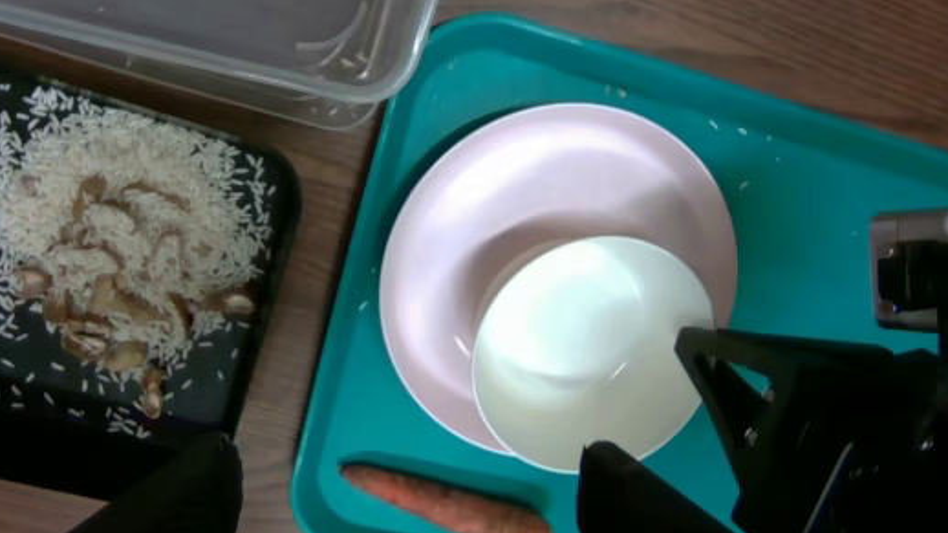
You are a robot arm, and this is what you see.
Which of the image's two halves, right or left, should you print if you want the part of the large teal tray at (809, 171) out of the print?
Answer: left
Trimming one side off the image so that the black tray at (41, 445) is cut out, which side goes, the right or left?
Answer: left
